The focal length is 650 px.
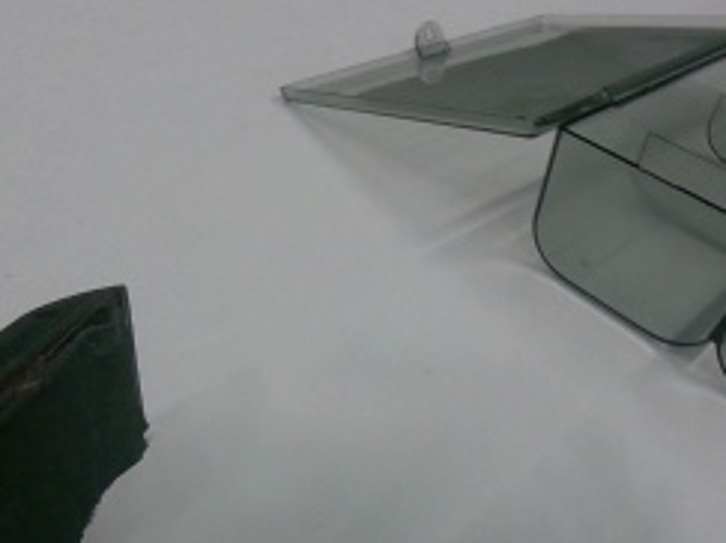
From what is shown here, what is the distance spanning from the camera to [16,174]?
0.715ft

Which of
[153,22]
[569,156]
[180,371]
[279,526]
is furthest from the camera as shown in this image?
[153,22]

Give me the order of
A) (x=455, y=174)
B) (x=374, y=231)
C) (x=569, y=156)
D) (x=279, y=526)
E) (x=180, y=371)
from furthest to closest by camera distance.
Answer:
(x=455, y=174) > (x=374, y=231) > (x=569, y=156) > (x=180, y=371) > (x=279, y=526)

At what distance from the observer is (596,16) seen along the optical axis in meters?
0.380

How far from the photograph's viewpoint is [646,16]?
0.392m

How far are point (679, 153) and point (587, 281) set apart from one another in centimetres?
10.0

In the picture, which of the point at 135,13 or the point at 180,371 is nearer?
the point at 180,371

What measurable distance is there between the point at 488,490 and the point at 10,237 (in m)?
0.152

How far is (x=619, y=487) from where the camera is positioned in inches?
5.55

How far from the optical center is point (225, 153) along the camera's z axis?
0.773 ft

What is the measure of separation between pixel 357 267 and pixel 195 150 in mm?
83

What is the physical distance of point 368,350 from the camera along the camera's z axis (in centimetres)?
16.8

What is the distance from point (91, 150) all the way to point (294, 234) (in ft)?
0.279

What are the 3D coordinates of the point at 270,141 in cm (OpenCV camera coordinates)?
(-3.4, -4.8, 24.4)

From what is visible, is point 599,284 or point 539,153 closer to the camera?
point 599,284

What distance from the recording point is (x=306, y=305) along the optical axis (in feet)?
0.588

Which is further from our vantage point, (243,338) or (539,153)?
(539,153)

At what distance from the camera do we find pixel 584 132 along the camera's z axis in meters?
0.193

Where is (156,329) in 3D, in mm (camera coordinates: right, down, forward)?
(-53, 15, 169)

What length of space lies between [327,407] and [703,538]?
8.8cm

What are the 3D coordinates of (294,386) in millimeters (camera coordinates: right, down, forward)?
(-16, 28, 158)

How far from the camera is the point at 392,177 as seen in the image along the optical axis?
231 mm
